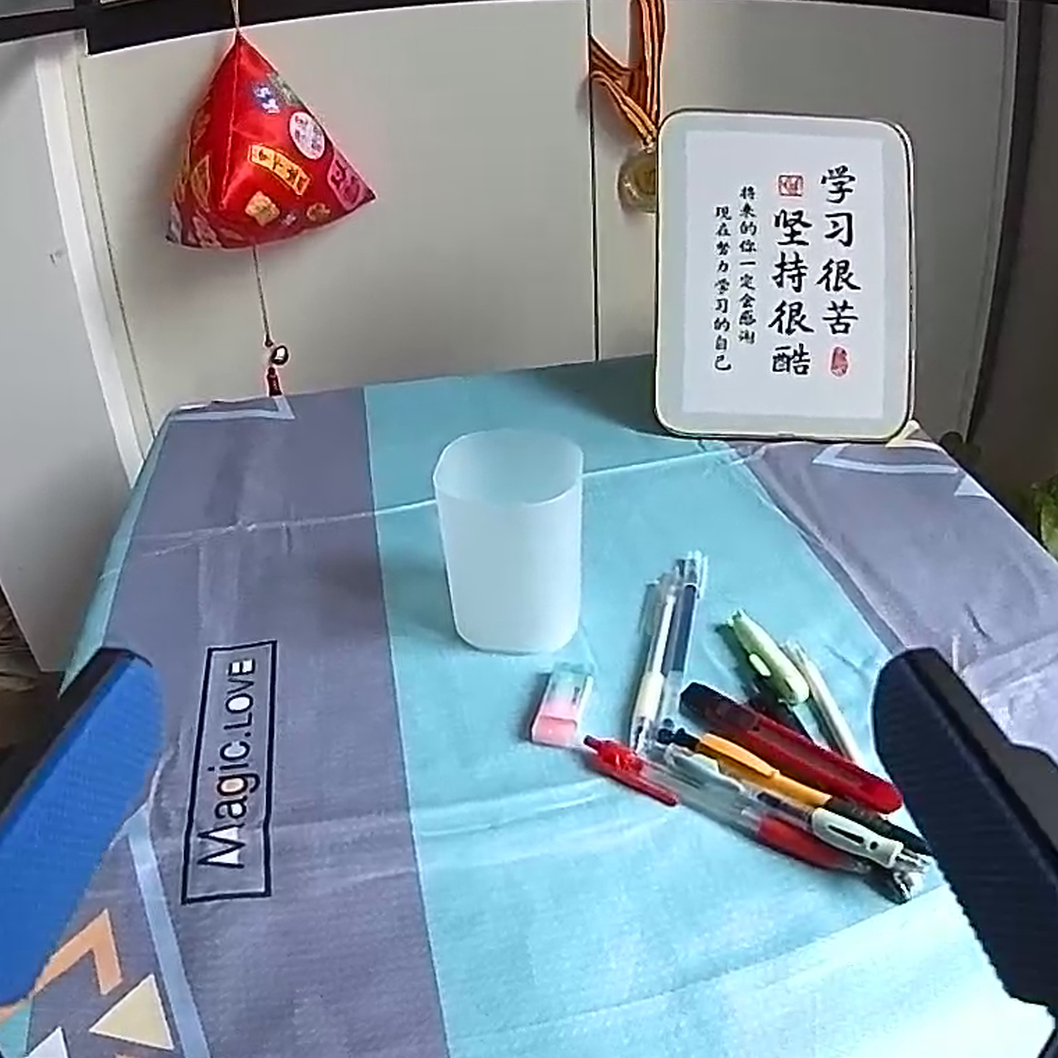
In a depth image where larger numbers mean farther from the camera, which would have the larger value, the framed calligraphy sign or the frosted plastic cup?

the framed calligraphy sign

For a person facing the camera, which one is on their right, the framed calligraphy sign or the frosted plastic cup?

the frosted plastic cup

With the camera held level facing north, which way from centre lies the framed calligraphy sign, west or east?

east

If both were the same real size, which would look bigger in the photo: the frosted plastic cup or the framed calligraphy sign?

the frosted plastic cup

